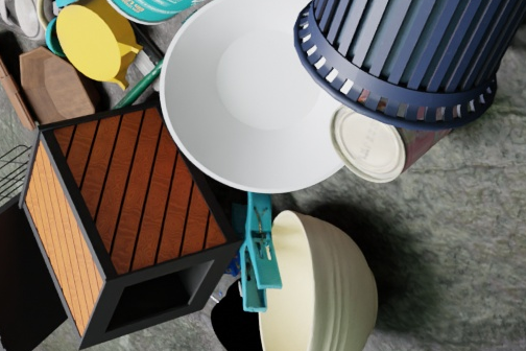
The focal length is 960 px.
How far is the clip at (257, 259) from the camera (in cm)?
90.3
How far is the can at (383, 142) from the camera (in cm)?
71.5
